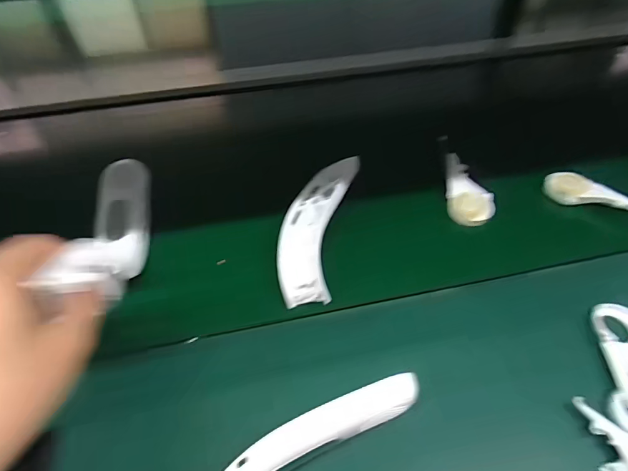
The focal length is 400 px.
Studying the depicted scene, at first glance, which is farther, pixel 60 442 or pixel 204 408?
pixel 204 408

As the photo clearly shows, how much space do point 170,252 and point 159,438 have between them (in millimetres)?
187

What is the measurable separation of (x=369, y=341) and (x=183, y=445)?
0.710 feet

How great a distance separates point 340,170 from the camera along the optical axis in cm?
46.7

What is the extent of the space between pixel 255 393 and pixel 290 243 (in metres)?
0.177

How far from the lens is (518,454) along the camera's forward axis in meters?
0.339

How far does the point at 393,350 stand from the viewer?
0.431 metres

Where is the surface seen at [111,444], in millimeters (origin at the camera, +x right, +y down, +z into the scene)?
(-182, 188, 360)

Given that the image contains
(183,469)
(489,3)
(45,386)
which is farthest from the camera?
(489,3)

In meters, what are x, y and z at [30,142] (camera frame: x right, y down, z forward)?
(-0.878, -0.289, 1.237)

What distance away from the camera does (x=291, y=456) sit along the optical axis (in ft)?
0.867

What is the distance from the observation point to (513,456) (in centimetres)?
34.1

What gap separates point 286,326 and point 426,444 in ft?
0.616

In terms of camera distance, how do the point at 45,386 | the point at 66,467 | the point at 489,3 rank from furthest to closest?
the point at 489,3 > the point at 66,467 > the point at 45,386

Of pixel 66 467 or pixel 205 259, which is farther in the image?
pixel 205 259

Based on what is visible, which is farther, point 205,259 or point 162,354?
point 205,259

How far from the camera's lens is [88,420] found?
1.163ft

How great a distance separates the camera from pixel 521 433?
1.117ft

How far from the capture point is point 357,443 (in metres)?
0.417

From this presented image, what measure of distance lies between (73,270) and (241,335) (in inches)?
9.50

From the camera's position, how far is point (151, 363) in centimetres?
40.7

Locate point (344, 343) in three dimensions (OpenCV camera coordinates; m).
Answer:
(0.034, 0.122, 0.452)

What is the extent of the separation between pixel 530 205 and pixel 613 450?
1.068ft
